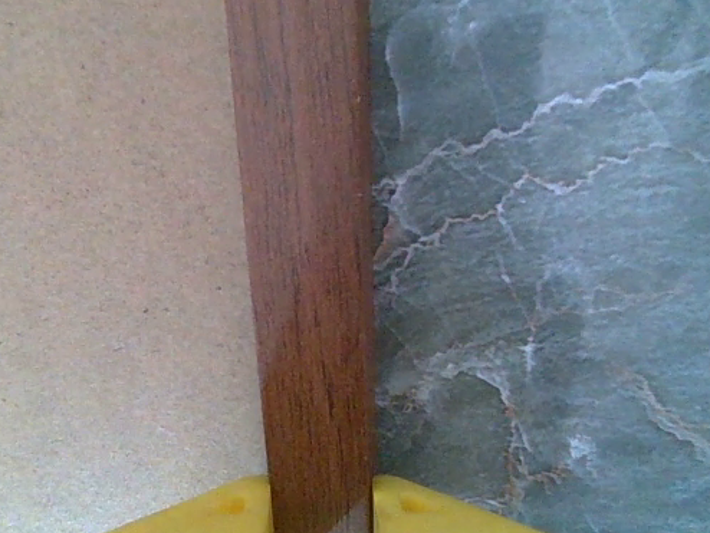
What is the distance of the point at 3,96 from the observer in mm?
86

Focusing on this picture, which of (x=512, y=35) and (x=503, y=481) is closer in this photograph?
(x=512, y=35)

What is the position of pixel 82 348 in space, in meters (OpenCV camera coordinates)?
(-0.049, 0.015, 0.098)

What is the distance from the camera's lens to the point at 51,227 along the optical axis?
91 mm

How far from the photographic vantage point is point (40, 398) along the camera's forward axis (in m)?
0.102

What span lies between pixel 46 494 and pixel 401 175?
9.6 cm

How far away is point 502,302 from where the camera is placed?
86 millimetres

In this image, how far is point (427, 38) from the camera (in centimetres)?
7.7

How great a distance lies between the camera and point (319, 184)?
7.2cm

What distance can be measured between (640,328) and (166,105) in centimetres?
7.8

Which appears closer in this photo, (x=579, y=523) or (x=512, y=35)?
(x=512, y=35)

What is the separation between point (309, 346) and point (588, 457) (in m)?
0.051

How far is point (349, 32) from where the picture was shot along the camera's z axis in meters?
0.068

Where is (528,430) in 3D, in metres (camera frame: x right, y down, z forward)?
(0.028, 0.027, 0.092)

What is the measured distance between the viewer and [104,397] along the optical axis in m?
0.100

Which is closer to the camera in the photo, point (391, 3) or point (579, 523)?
point (391, 3)

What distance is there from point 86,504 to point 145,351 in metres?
0.040

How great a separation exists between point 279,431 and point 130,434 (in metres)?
0.038

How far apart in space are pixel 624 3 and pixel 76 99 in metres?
0.078

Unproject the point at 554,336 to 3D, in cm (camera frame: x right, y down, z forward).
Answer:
(3.0, 1.1, 8.7)

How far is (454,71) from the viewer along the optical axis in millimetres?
78
